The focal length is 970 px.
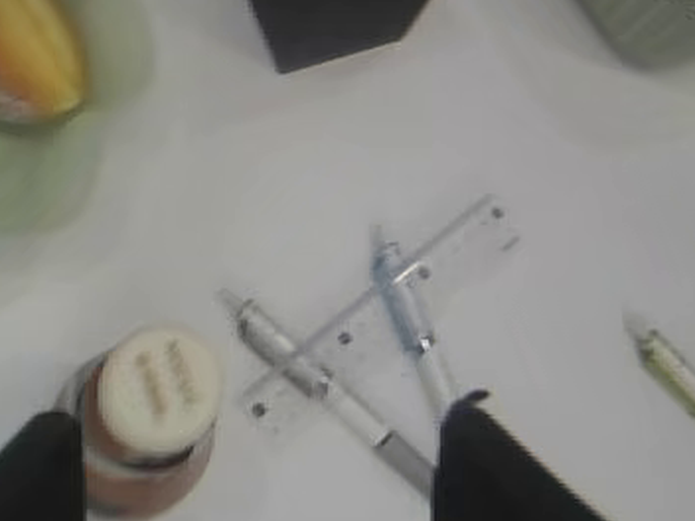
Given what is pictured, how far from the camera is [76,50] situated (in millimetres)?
392

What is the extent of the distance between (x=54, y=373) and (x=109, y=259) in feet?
0.181

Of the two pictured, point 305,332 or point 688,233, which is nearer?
point 305,332

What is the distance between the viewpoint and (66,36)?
38.7 centimetres

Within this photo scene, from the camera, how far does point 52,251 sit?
41.2 cm

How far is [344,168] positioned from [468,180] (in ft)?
0.207

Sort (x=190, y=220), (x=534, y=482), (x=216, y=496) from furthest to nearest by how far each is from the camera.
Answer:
(x=190, y=220) > (x=216, y=496) > (x=534, y=482)

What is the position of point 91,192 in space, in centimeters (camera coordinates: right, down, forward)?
(-11.4, -3.0, 42.6)

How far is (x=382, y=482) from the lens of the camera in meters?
0.429

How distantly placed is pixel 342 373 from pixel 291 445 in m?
0.039

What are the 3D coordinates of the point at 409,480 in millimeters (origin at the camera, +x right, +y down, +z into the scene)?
(26, 95, 431)

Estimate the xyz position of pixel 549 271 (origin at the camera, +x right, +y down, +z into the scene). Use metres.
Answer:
(0.097, 0.005, 0.483)

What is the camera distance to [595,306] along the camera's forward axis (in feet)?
1.589

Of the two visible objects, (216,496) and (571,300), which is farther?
(571,300)

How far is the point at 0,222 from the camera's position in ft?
1.337

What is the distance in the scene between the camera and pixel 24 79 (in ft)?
1.237

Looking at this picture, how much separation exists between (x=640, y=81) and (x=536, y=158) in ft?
0.266

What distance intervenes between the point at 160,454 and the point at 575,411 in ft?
0.843

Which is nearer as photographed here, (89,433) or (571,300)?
(89,433)

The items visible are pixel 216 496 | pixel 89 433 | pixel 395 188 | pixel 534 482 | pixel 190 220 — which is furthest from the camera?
pixel 395 188

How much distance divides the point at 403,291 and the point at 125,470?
198 millimetres

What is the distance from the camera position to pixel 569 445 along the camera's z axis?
460 mm

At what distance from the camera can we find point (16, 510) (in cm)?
9.0
